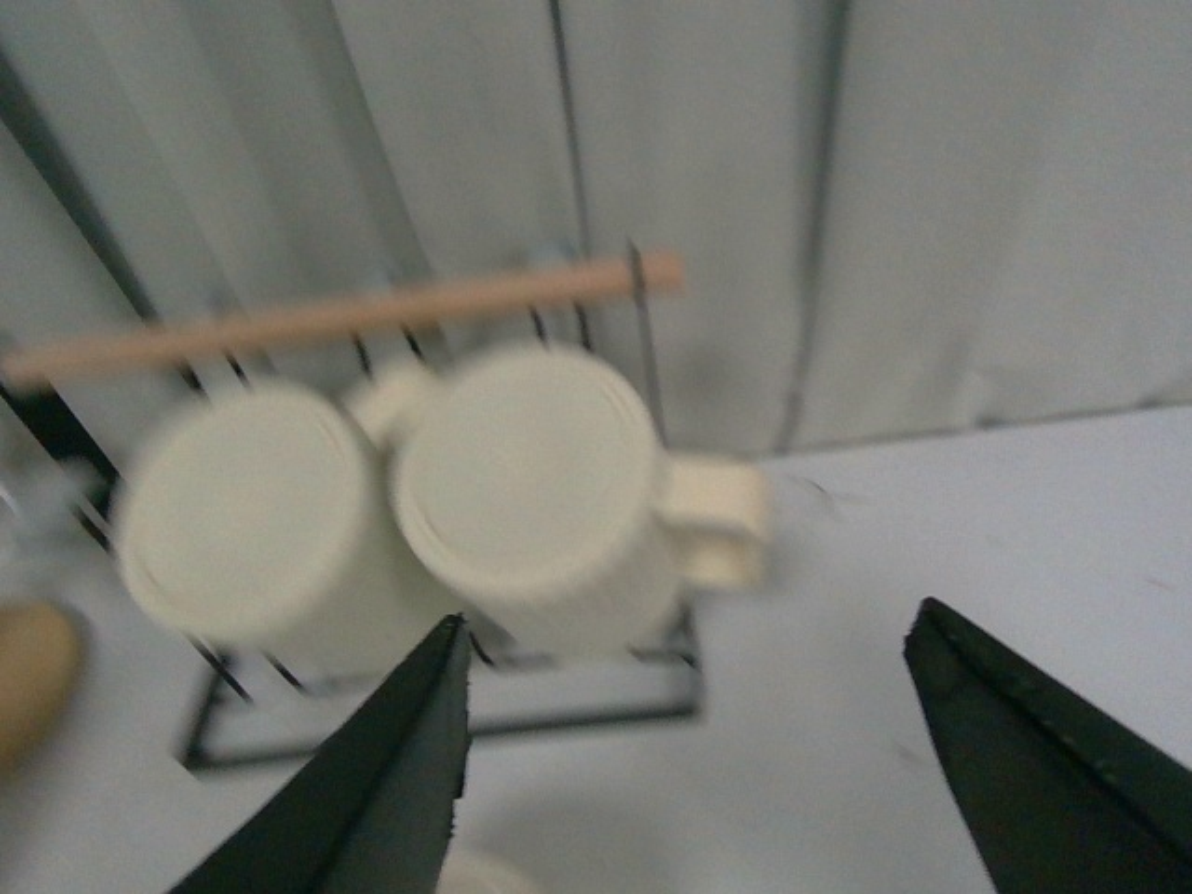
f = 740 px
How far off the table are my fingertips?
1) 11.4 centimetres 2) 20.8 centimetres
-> 2) 20.8 centimetres
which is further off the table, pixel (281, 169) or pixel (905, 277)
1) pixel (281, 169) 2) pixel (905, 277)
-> 1) pixel (281, 169)
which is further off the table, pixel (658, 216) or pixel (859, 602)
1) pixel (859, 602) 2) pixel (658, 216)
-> 2) pixel (658, 216)
